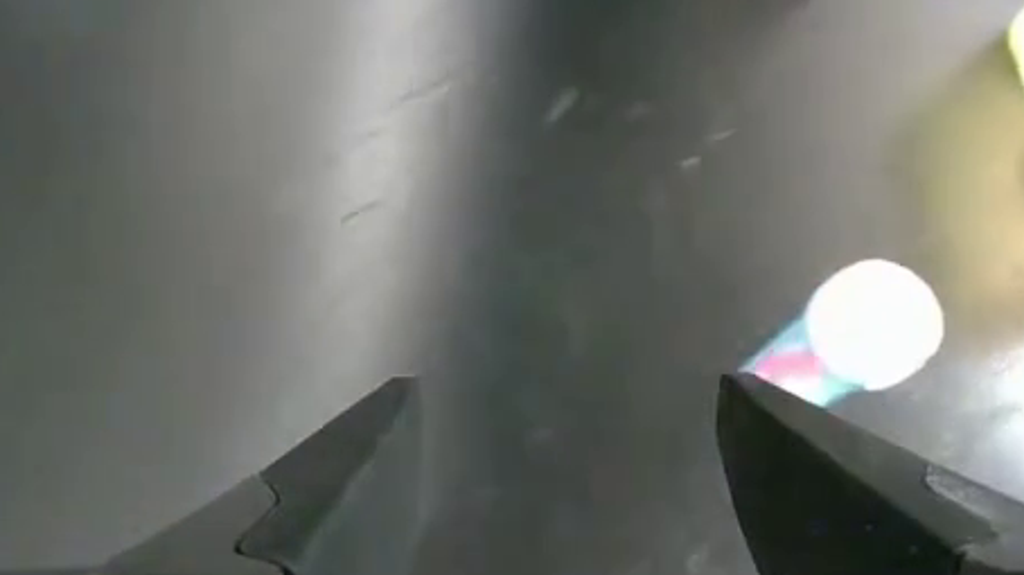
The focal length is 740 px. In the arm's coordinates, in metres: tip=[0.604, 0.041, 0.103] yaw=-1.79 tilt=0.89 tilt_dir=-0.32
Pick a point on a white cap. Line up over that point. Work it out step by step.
White cap: at (874, 312)
Going straight down, the gripper lands at: (516, 528)
Offset right in the image ~ 0.067 m
Offset up in the image ~ 0.032 m
Image right, in the arm's axes = (cos(yaw), sin(yaw)) = (cos(-1.79), sin(-1.79)) = (-0.217, -0.976)
Image up, in the arm's axes = (-sin(yaw), cos(yaw)) = (0.976, -0.217)
Move = offset right * image right + offset up * image up = 0.067 * (-0.217, -0.976) + 0.032 * (0.976, -0.217) = (0.017, -0.072) m
Target = tip + move = (0.604, 0.041) + (0.017, -0.072) = (0.621, -0.031) m
Length of the move = sqrt(0.017**2 + (-0.072)**2) = 0.074 m
Already lined up (within 0.02 m)? 0.074 >= 0.02, so no
